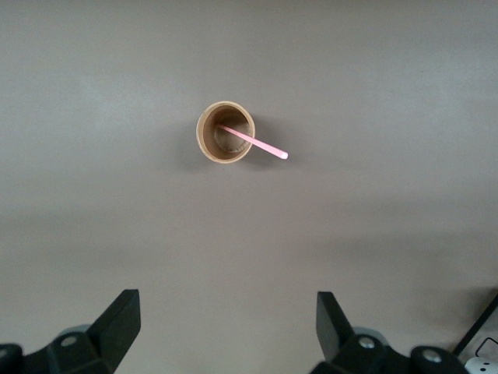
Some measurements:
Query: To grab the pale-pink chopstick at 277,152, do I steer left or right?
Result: right
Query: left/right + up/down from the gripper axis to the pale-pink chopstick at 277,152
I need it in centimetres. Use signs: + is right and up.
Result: (4.5, 7.9)
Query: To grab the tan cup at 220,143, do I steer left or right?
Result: left
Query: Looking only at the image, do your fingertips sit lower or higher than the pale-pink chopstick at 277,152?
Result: lower
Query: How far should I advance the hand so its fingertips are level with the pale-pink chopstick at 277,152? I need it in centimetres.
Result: 21.1
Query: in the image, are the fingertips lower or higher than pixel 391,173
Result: lower
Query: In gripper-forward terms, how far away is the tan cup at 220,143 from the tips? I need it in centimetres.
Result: 38.0
